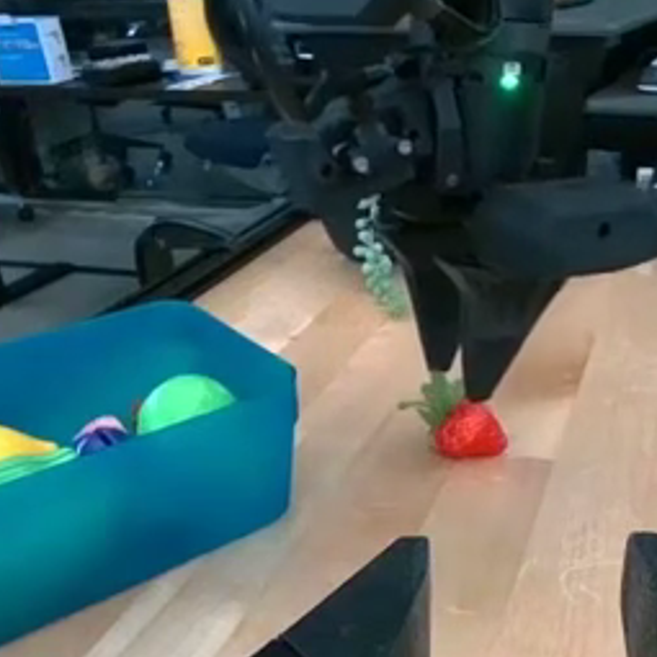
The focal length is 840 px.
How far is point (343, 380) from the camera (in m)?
0.483
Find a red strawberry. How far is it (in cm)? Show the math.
Position in the image: (467, 434)
Edges: (429, 385), (483, 456)
Size in the image = sqrt((483 - 429)**2 + (456 - 385)**2) = 89 px
Real size ~ 4.6 cm
Depth = focal length * real size / size in the image = 840 * 4.6 / 89 = 43.4 cm
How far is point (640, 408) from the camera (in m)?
0.448
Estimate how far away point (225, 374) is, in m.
0.394
